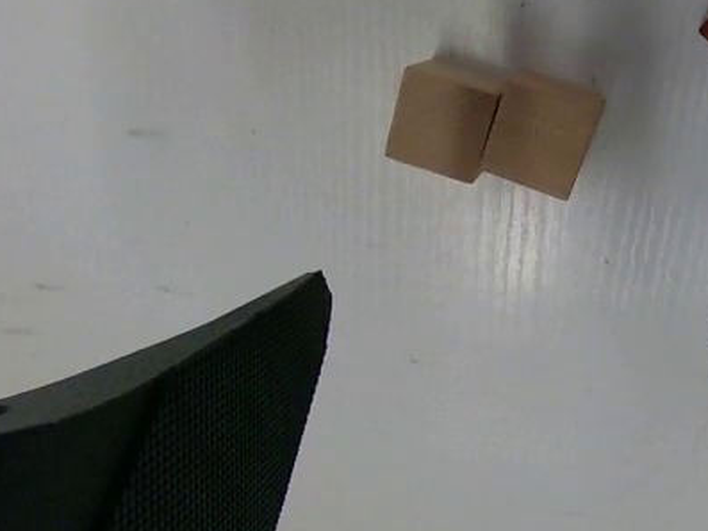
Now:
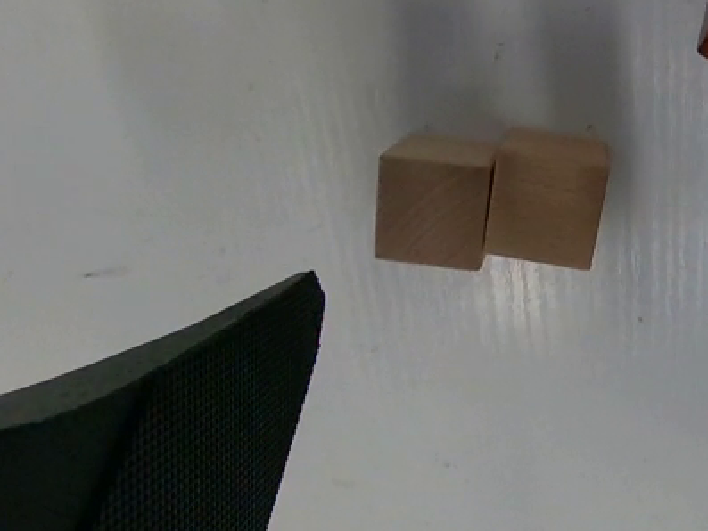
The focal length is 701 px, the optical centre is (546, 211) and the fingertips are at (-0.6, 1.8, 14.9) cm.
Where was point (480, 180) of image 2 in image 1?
[488, 104]
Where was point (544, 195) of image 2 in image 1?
[540, 128]
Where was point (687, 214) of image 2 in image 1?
[664, 175]
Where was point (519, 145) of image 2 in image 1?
[527, 82]
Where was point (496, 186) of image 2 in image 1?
[500, 112]
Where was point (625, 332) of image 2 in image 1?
[590, 270]
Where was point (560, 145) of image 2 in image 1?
[562, 88]
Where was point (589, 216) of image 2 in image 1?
[575, 153]
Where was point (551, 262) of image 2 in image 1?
[536, 188]
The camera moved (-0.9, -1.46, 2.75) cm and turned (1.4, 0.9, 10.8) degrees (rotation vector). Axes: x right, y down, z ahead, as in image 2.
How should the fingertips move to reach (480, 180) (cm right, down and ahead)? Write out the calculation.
Same point in image 1: (488, 104)
Lens distortion: small
With the camera's turn undone = (488, 104) rotated by (-1.4, -0.9, -10.8) degrees = (460, 135)
Shift in y = 135 - 180 = -45 px
Pixels from centre = 135 - 211 = -76 px
Depth = (focal length · move down - pixels from centre · move ahead) / shift = (701 · (-1.46) - (-76) · 2.75) / (-45) = (-1023.46 - (-209)) / (-45) = -814.46 / (-45) = 18.1 cm
Right of the camera = (x - centre x) · depth / focal length = (480 - 546) · 18.1 / 701 = -1.7 cm
Down from the camera = (y - centre y) · depth / focal length = (180 - 211) · 18.1 / 701 = -0.8 cm
Offset = (right, down, depth) - fingertips = (-1.7, -0.8, 18.1) - (-0.6, 1.8, 14.9) = (-1.1, -2.6, 3.2) cm
Between the fingers? no
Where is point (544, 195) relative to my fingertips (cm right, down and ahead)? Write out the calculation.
Same point in image 1: (540, 128)
Lens distortion: small
With the camera's turn undone = (540, 128) rotated by (-1.4, -0.9, -10.8) degrees = (515, 149)
Shift in y = 149 - 195 = -46 px
Pixels from centre = 149 - 211 = -62 px
Depth = (focal length · move down - pixels from centre · move ahead) / shift = (701 · (-1.46) - (-62) · 2.75) / (-46) = (-1023.46 - (-170.5)) / (-46) = -852.96 / (-46) = 18.5 cm
Right of the camera = (x - centre x) · depth / focal length = (544 - 546) · 18.5 / 701 = -0.1 cm
Down from the camera = (y - centre y) · depth / focal length = (195 - 211) · 18.5 / 701 = -0.4 cm
Offset = (right, down, depth) - fingertips = (-0.1, -0.4, 18.5) - (-0.6, 1.8, 14.9) = (0.5, -2.2, 3.6) cm
Between the fingers? no
